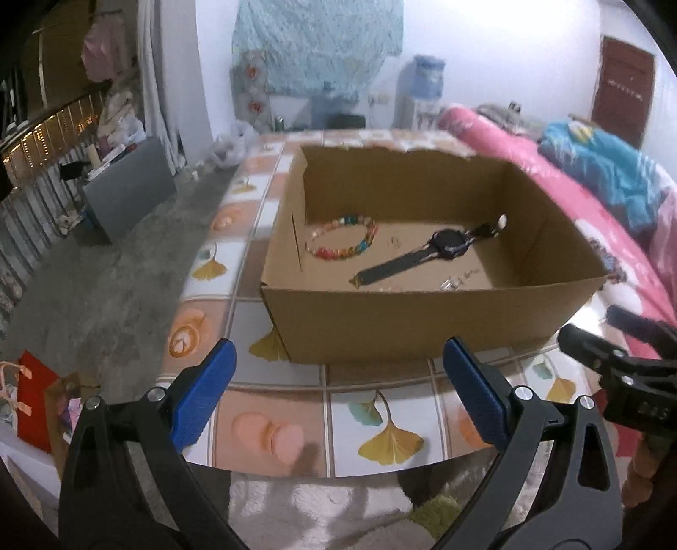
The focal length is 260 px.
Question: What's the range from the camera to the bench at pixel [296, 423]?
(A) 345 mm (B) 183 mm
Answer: B

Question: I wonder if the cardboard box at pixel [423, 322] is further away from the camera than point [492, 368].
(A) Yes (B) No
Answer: A

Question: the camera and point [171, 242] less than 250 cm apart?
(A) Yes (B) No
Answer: A

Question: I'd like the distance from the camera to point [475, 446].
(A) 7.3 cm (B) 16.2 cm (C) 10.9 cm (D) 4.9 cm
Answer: B

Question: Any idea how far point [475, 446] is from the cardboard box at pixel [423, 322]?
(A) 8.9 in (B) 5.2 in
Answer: B

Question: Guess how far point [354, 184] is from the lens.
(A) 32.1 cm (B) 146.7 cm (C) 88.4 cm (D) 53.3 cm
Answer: A

